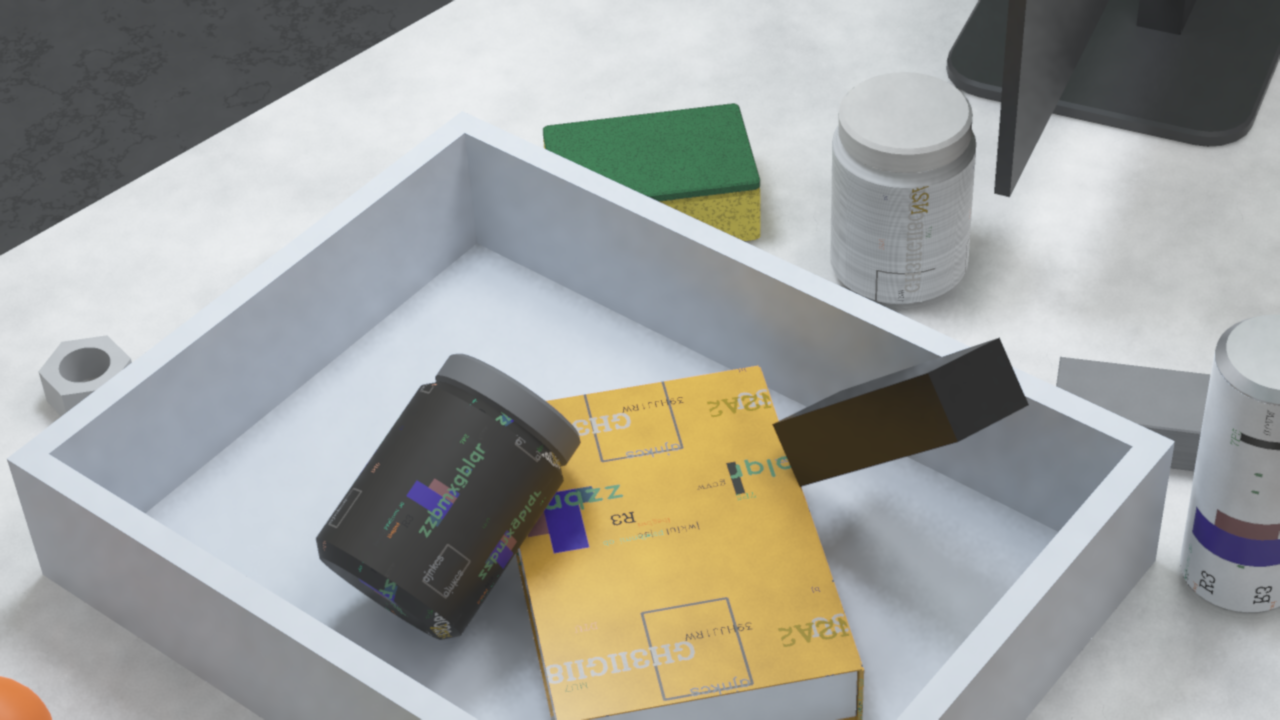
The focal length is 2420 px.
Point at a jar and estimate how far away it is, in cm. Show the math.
Position in the image: (449, 496)
Edges: (377, 602), (522, 385)
Size in the image = sqrt((522 - 377)^2 + (602 - 385)^2) = 261 px
Actual size: about 10.9 cm
Depth = focal length * actual size / size in the image = 2420 * 10.9 / 261 = 101.1 cm
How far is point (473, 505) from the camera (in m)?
1.006
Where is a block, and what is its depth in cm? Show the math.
Position in the image: (902, 413)
Edges: (887, 375), (914, 454)
Size in the image = sqrt((914 - 887)^2 + (454 - 375)^2) = 83 px
Actual size: about 3.4 cm
Depth = focal length * actual size / size in the image = 2420 * 3.4 / 83 = 99.1 cm
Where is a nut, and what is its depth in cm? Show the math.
Position in the image: (79, 368)
Edges: (44, 392), (112, 340)
Size in the image = sqrt((112 - 44)^2 + (392 - 340)^2) = 86 px
Actual size: about 4.2 cm
Depth = focal length * actual size / size in the image = 2420 * 4.2 / 86 = 118.2 cm
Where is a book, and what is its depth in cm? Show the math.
Position in the image: (685, 565)
Edges: (523, 589), (819, 541)
Size in the image = sqrt((819 - 523)^2 + (589 - 541)^2) = 300 px
Actual size: about 12.9 cm
Depth = focal length * actual size / size in the image = 2420 * 12.9 / 300 = 104.1 cm
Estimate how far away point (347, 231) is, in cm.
115.2
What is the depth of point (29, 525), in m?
1.070
